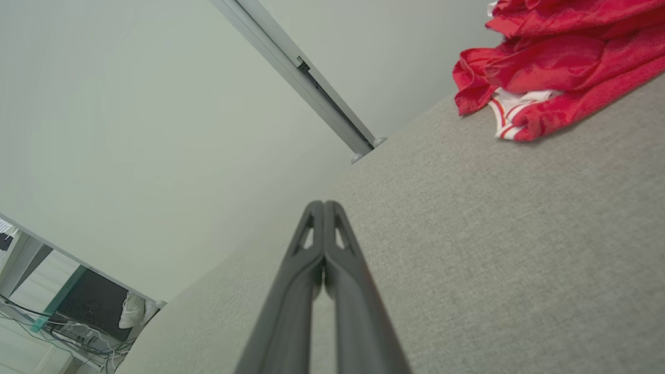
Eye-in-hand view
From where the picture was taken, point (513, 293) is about 16.8 cm away.
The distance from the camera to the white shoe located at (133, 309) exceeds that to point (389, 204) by 157.5 cm.
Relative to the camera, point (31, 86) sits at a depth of 64.8 cm.
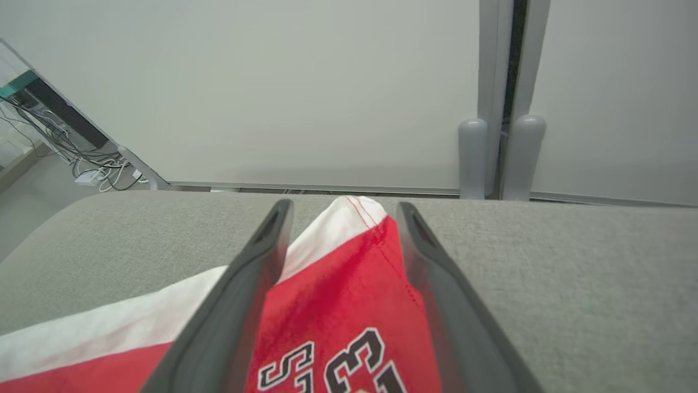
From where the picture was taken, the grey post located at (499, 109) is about 34.0 cm away.
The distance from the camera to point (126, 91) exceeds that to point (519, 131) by 19.7 cm.
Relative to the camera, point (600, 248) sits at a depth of 13.8 cm.
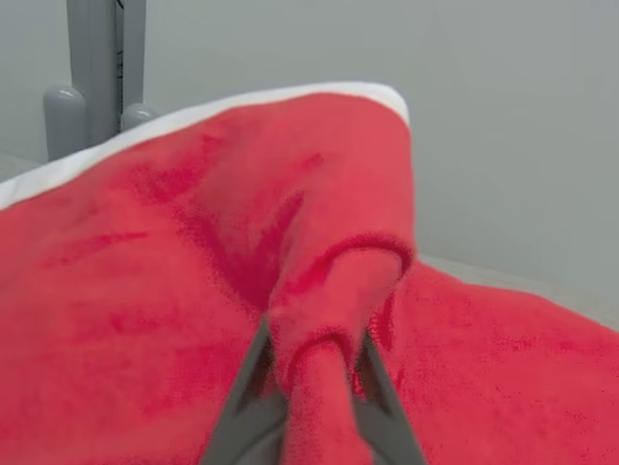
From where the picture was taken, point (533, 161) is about 52.4 cm away.
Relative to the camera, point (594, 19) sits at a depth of 44.6 cm.
